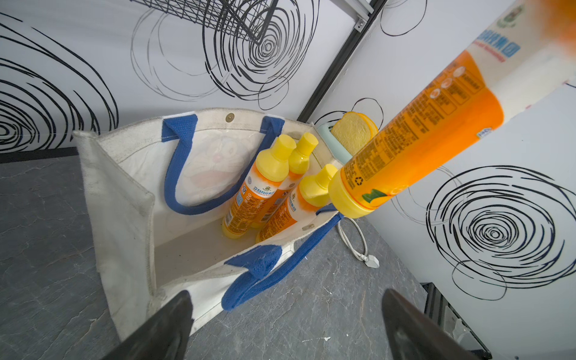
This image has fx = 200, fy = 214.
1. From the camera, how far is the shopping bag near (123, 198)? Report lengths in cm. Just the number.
16.2
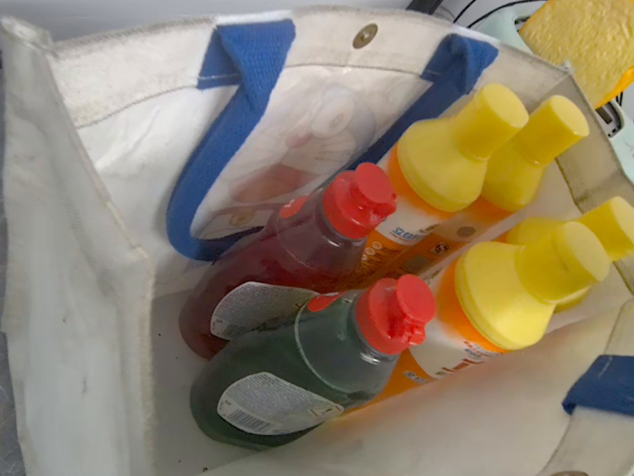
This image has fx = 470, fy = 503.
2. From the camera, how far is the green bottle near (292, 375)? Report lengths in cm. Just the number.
23.8
